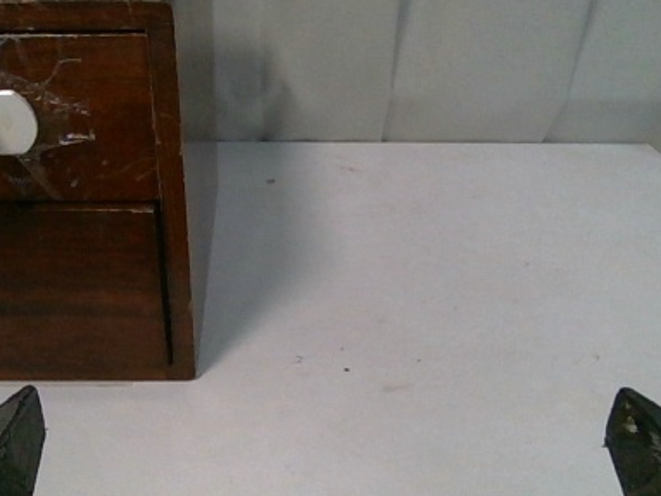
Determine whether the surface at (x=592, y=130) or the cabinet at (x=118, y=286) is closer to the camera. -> the cabinet at (x=118, y=286)
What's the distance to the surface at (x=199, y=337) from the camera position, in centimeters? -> 39.9 cm
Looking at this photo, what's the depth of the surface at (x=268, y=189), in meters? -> 0.591 m
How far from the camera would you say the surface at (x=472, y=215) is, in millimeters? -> 571 mm
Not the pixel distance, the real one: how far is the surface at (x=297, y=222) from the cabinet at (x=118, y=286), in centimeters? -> 22.9 cm
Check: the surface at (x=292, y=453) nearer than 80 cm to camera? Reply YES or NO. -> YES
